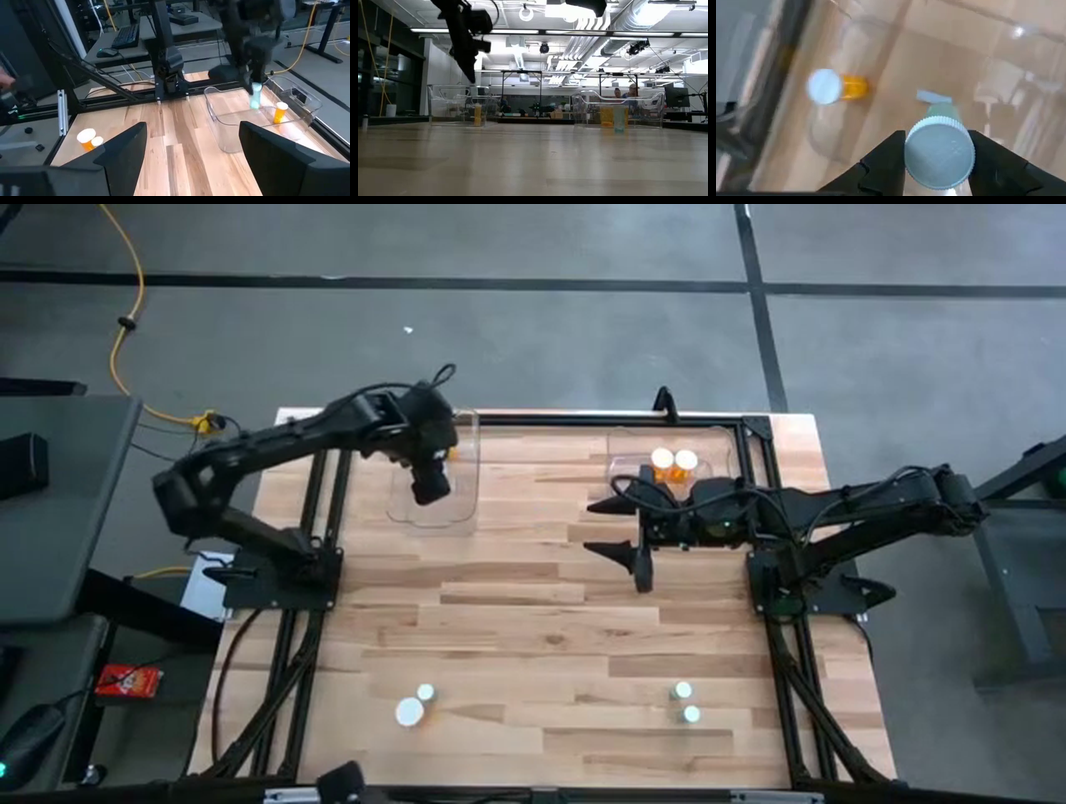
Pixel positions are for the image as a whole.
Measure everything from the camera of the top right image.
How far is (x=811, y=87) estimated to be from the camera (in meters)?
0.188

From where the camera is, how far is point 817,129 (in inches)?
10.61

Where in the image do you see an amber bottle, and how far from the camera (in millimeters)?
(837, 85), 184 millimeters

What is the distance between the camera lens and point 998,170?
0.232 feet

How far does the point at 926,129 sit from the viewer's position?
85mm

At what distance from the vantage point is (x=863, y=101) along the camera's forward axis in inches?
10.04

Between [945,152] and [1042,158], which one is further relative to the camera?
[1042,158]

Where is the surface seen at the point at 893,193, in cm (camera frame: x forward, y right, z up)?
(7.1, 0.1, -2.7)

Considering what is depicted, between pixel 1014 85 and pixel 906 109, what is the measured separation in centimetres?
10.1

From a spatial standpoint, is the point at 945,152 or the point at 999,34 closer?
the point at 945,152

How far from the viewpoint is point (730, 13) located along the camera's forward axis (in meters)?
0.296

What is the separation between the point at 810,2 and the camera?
0.266m

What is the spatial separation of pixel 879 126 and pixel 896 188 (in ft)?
0.580

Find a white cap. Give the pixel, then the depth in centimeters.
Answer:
(937, 161), 8.5 centimeters

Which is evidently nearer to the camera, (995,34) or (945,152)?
(945,152)

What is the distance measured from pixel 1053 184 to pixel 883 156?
1.86 inches

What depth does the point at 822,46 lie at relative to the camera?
0.264 metres

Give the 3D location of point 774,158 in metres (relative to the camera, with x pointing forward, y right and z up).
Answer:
(0.283, -0.124, -0.065)
